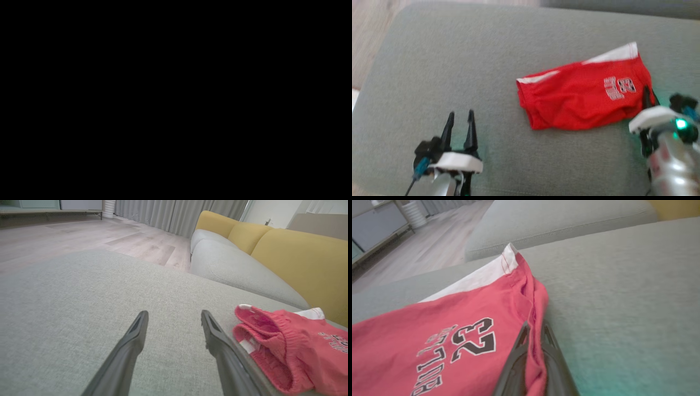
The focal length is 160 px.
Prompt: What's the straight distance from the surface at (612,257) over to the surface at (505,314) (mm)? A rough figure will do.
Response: roughly 146 millimeters

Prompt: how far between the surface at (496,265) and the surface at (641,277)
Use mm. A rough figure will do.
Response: roughly 148 millimeters

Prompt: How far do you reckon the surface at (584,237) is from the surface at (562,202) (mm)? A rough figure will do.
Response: roughly 278 millimeters

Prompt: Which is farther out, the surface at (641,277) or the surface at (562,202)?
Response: the surface at (562,202)

